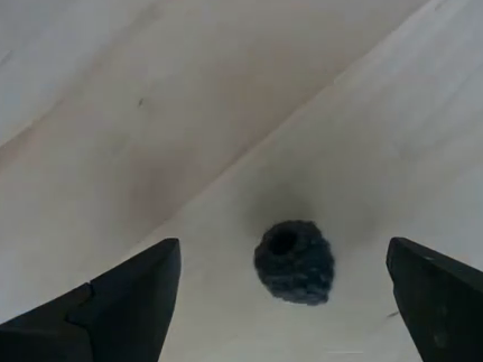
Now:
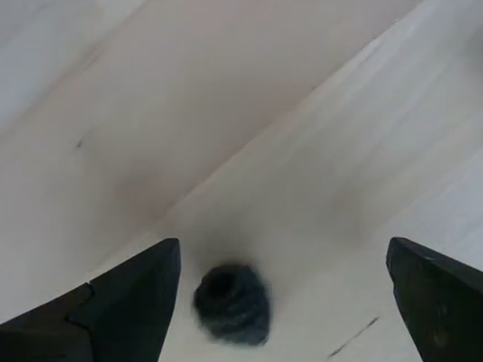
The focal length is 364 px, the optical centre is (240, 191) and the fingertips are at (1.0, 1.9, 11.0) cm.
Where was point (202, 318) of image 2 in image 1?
[262, 275]
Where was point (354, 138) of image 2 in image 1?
[411, 103]
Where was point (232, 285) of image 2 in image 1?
[295, 242]
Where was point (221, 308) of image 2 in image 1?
[283, 264]
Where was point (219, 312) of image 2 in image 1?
[281, 268]
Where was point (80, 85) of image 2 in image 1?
[137, 45]
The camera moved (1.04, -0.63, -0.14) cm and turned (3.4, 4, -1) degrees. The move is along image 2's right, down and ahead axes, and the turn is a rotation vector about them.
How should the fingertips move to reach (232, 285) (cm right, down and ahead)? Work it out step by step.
Match in image 1: (295, 242)
Lens distortion: small
Corrected for the turn = (295, 242) rotated by (-3.4, -4, 1) degrees = (269, 264)
Shift in x = 269 - 232 = 37 px
Pixels from centre = 269 - 240 = 29 px
Depth = (focal length * move right - pixels from centre * move ahead) / shift = (364 * 1.04 - 29 * (-0.14)) / 37 = (378.56 - (-4.06)) / 37 = 382.62 / 37 = 10.3 cm
Right of the camera = (x - centre x) * depth / focal length = (232 - 240) * 10.3 / 364 = -0.2 cm
Down from the camera = (y - centre y) * depth / focal length = (285 - 191) * 10.3 / 364 = 2.7 cm
From the fingertips = (right, down, depth) - fingertips = (-0.2, 2.7, 10.3) - (1.0, 1.9, 11.0) = (-1.2, 0.8, -0.7) cm
Between the fingers? yes
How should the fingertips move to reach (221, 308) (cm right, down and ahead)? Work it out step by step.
Match in image 1: (283, 264)
Lens distortion: small
Corrected for the turn = (283, 264) rotated by (-3.4, -4, 1) degrees = (256, 287)
Shift in x = 256 - 221 = 35 px
Pixels from centre = 256 - 240 = 16 px
Depth = (focal length * move right - pixels from centre * move ahead) / shift = (364 * 1.04 - 16 * (-0.14)) / 35 = (378.56 - (-2.24)) / 35 = 380.8 / 35 = 10.9 cm
Right of the camera = (x - centre x) * depth / focal length = (221 - 240) * 10.9 / 364 = -0.6 cm
Down from the camera = (y - centre y) * depth / focal length = (308 - 191) * 10.9 / 364 = 3.5 cm
From the fingertips = (right, down, depth) - fingertips = (-0.6, 3.5, 10.9) - (1.0, 1.9, 11.0) = (-1.6, 1.6, -0.1) cm
Between the fingers? maybe
